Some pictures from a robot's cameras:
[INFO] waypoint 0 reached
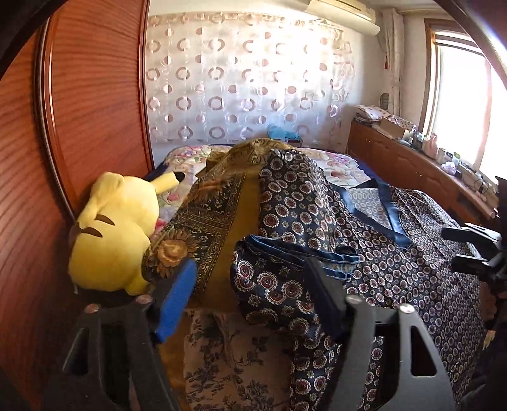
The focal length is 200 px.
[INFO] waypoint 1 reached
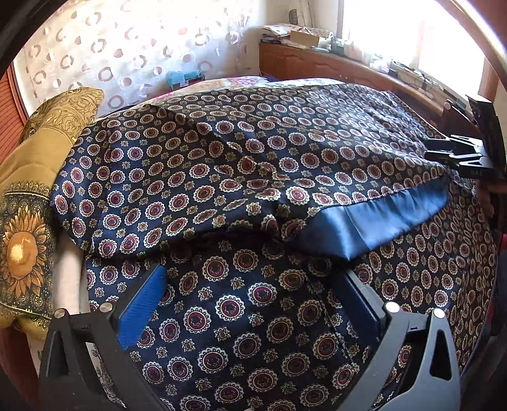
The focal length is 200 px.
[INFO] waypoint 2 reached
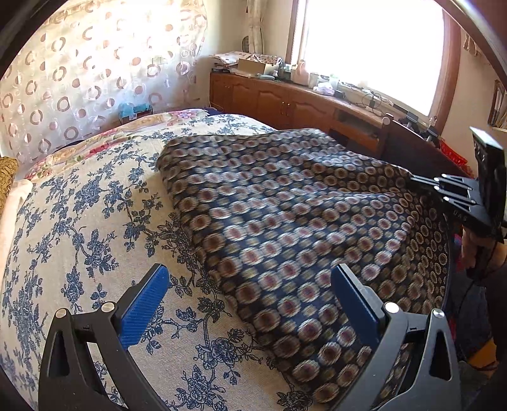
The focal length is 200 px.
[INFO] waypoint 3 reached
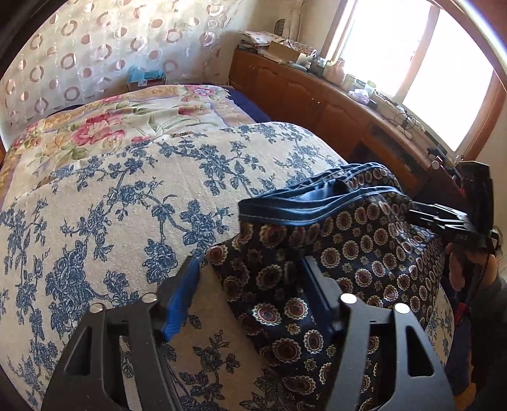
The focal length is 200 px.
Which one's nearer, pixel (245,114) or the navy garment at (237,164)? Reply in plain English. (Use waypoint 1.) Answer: The closer one is the navy garment at (237,164).
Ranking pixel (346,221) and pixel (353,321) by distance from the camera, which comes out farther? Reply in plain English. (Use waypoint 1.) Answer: It would be pixel (346,221).
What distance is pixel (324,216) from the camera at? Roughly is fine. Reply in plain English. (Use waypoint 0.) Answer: Depth: 229 millimeters.
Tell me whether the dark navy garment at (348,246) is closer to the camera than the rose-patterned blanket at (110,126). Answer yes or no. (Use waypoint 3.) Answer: Yes
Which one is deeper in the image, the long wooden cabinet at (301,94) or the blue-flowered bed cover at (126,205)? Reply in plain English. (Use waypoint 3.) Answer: The long wooden cabinet.
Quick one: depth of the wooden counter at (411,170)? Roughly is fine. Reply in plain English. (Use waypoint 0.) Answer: The wooden counter at (411,170) sits about 1252 millimeters away.
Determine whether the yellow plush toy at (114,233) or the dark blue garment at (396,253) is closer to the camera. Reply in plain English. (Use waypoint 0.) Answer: The dark blue garment is nearer the lens.
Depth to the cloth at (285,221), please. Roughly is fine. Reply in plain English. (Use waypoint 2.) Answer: 179 millimeters or so.
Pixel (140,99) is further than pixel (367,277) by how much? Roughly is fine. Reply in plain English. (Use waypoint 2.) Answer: 1330 millimeters more distance.
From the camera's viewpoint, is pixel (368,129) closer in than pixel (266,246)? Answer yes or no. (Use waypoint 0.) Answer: No
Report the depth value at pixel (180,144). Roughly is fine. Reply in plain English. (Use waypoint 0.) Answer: Estimated at 1877 millimeters.
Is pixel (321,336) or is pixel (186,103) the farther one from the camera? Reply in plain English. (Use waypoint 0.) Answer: Pixel (186,103) is the more distant one.
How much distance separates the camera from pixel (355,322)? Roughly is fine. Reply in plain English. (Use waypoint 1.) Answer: I'd estimate 76 millimeters.
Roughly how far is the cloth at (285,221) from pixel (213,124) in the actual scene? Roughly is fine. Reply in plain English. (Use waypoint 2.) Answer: My estimate is 287 millimeters.
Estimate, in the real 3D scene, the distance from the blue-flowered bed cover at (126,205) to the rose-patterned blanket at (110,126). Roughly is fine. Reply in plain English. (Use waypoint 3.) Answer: It's about 740 millimeters.
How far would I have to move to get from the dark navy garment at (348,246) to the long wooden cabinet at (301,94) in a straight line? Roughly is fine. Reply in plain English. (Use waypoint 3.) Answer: Around 1444 millimeters, point to point.
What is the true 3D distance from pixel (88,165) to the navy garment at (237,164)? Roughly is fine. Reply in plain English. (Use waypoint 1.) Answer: Roughly 152 millimeters in a straight line.
